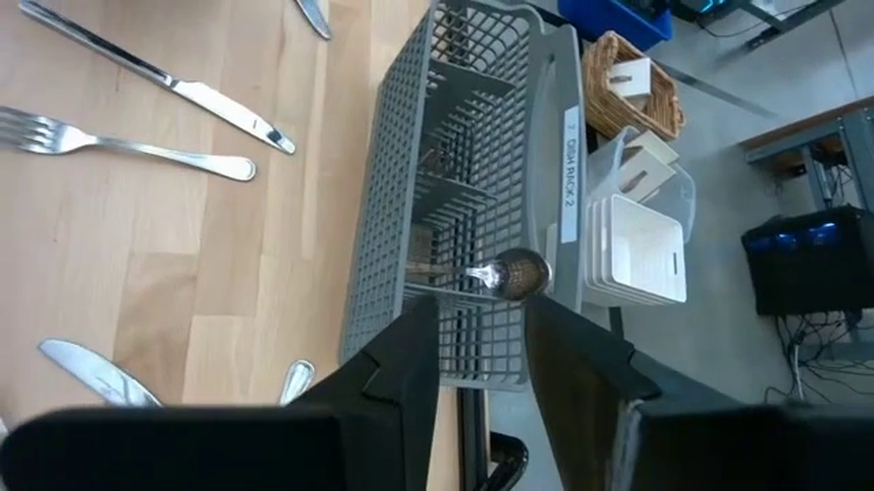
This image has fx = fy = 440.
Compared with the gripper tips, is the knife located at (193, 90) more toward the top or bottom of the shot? top
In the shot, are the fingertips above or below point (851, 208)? below
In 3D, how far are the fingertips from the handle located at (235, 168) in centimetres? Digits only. 34.7
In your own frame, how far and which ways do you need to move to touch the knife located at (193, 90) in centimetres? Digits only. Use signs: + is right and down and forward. (-22.4, -4.7, 31.2)
